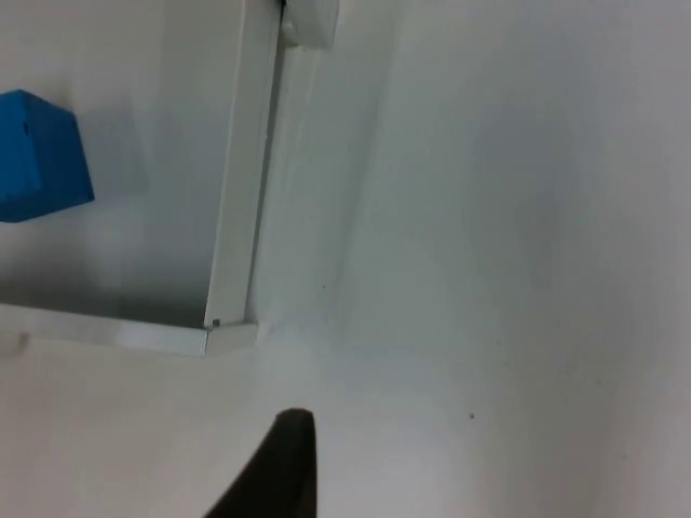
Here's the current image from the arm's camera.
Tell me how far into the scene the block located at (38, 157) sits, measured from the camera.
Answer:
317 mm.
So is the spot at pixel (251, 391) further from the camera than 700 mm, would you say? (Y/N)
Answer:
N.
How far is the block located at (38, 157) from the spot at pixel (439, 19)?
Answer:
219 mm.
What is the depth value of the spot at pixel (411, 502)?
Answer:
326 mm.
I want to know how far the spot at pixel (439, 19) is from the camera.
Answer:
362 mm.
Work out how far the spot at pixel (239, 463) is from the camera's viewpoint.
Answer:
340 mm.
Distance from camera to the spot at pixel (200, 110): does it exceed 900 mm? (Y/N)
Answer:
N.
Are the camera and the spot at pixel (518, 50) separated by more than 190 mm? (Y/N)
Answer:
Y.
